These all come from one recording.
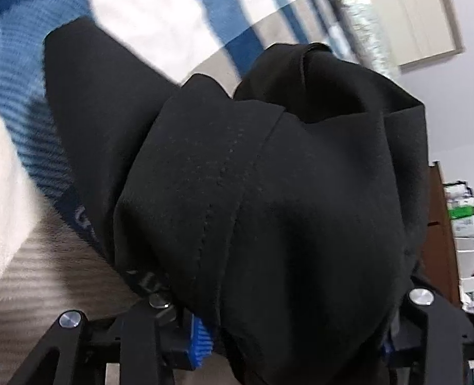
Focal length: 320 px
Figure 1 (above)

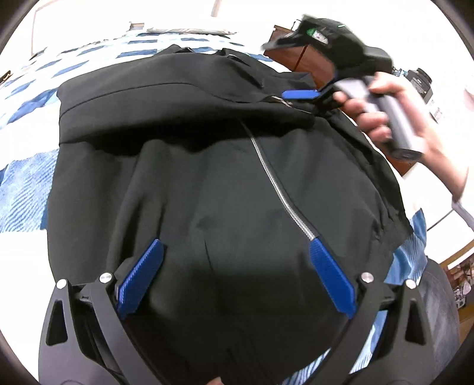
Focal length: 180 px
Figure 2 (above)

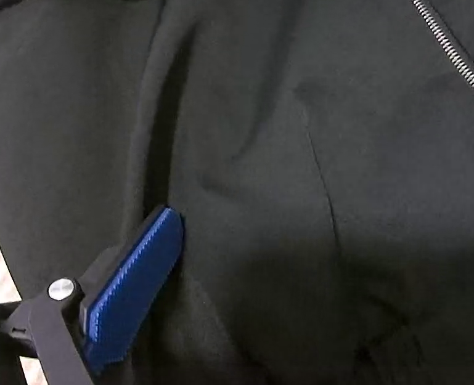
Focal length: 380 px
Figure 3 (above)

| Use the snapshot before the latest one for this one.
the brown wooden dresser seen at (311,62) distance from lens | 83 centimeters |
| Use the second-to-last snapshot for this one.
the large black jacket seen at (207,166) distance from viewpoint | 17 centimeters |
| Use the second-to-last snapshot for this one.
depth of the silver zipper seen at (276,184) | 19 centimeters |
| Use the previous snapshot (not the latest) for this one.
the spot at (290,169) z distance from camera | 20 centimeters |
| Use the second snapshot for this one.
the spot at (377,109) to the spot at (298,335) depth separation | 5 centimeters |
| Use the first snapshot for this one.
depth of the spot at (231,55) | 40 centimeters |
